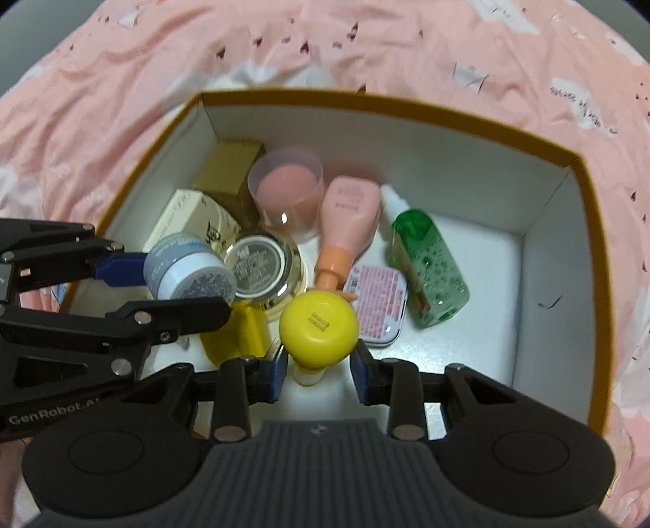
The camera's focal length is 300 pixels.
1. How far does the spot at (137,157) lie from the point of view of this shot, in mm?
Around 271 mm.
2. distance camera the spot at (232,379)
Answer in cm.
Depth: 8.3 cm.
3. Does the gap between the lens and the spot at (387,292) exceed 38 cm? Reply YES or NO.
NO.
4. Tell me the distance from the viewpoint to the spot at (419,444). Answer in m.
0.051 m.
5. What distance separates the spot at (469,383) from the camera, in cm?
Depth: 8.2 cm.
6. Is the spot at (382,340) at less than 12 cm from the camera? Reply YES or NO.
NO.
